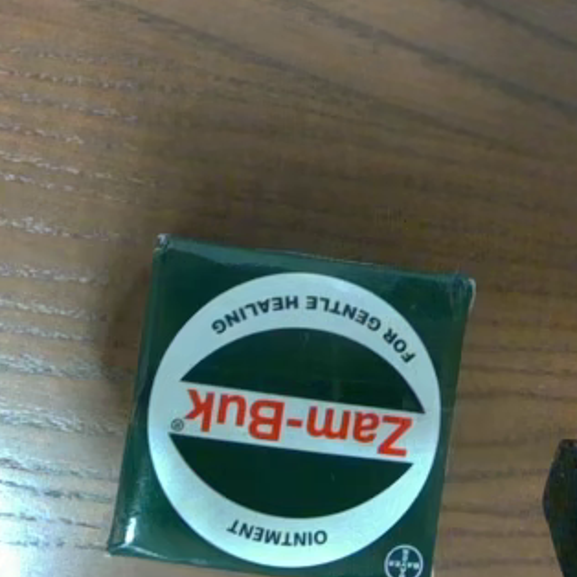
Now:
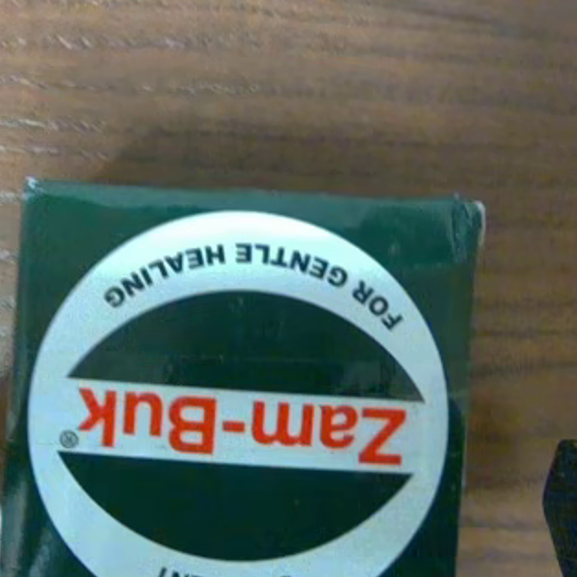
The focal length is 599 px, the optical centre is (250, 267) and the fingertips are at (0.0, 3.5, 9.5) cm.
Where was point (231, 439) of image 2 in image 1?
[291, 431]
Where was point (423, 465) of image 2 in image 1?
[420, 457]
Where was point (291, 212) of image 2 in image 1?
[346, 276]
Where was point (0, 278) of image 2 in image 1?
[101, 298]
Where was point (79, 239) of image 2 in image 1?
[196, 284]
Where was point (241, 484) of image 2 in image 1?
[296, 463]
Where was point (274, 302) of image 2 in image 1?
[329, 338]
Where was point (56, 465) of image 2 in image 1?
[166, 442]
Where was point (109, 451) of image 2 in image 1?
[205, 434]
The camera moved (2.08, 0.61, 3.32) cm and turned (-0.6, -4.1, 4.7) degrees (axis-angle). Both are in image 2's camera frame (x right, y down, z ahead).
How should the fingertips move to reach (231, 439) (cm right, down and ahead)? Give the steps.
In image 1: (291, 431)
Lens distortion: small
Without the rotation = (291, 431) rotated by (0.6, 4.1, -4.7) degrees = (347, 420)
Disparity in x = 347 - 231 = 116 px
Pixels from centre = 347 - 250 = 97 px
Depth = (focal length · move right - pixels from centre · move ahead) / disparity = (599 · 2.08 - 97 · 3.32) / 116 = (1245.92 - 322.04) / 116 = 923.88 / 116 = 8.0 cm
Right of the camera = (x - centre x) · depth / focal length = (231 - 250) · 8.0 / 599 = -0.3 cm
Down from the camera = (y - centre y) · depth / focal length = (439 - 267) · 8.0 / 599 = 2.3 cm
From the fingertips = (right, down, depth) - fingertips = (-0.3, 2.3, 8.0) - (0.0, 3.5, 9.5) = (-0.3, -1.2, -1.5) cm
If I closed now, would that point be between the fingertips? maybe
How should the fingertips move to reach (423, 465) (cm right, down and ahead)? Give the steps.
In image 1: (420, 457)
Lens distortion: small
Without the rotation = (420, 457) rotated by (0.6, 4.1, -4.7) degrees = (482, 438)
Disparity in x = 482 - 423 = 59 px
Pixels from centre = 482 - 250 = 232 px
Depth = (focal length · move right - pixels from centre · move ahead) / disparity = (599 · 2.08 - 232 · 3.32) / 59 = (1245.92 - 770.24) / 59 = 475.68 / 59 = 8.1 cm
Right of the camera = (x - centre x) · depth / focal length = (423 - 250) · 8.1 / 599 = 2.3 cm
Down from the camera = (y - centre y) · depth / focal length = (465 - 267) · 8.1 / 599 = 2.7 cm
From the fingertips = (right, down, depth) - fingertips = (2.3, 2.7, 8.1) - (0.0, 3.5, 9.5) = (2.3, -0.8, -1.4) cm
If I closed now, would that point be between the fingertips? maybe
